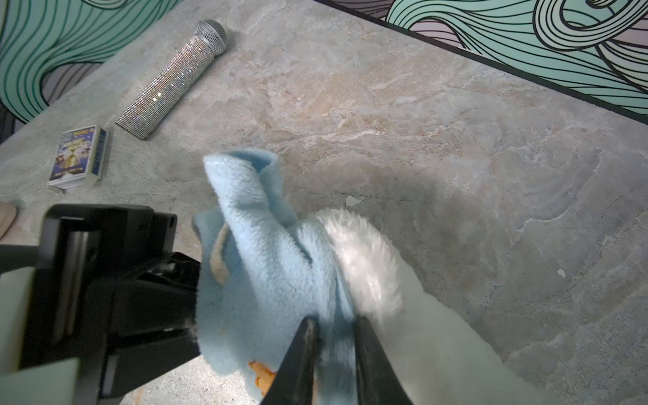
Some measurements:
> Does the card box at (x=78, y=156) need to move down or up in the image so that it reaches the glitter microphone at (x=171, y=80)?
up
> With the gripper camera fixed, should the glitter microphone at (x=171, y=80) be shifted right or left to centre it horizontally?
right
